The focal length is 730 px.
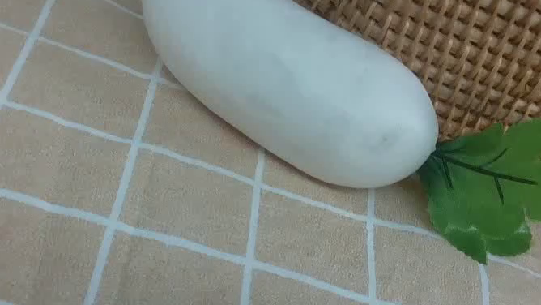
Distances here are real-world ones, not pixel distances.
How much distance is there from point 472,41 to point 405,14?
0.03 meters

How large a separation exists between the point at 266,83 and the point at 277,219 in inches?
1.91

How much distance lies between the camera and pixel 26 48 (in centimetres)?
27.7

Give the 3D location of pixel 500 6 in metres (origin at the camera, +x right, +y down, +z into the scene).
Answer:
(0.086, -0.054, 0.277)

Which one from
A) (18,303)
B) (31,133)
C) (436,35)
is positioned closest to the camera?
(18,303)

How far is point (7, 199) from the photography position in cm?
22.6

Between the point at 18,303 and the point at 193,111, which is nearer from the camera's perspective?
the point at 18,303

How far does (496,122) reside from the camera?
1.030 feet

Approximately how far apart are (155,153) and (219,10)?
0.182 ft

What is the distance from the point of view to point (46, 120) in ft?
0.84

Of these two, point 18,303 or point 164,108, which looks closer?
point 18,303

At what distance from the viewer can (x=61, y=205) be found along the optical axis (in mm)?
231

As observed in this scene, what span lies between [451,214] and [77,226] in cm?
14.5

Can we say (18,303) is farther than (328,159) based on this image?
No

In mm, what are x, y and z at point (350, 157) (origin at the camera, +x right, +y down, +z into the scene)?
(29, 2, 267)

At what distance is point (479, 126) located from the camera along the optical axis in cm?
31.5

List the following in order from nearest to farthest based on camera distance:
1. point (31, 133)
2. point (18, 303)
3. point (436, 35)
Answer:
point (18, 303) < point (31, 133) < point (436, 35)

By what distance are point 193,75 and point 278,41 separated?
39 mm

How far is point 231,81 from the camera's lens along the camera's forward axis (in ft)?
0.88

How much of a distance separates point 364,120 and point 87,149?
9.7 cm

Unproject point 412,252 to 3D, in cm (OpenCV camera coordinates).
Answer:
(5.4, 3.8, 27.6)

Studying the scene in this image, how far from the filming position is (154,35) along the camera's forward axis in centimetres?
28.3

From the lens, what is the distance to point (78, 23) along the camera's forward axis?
0.30m
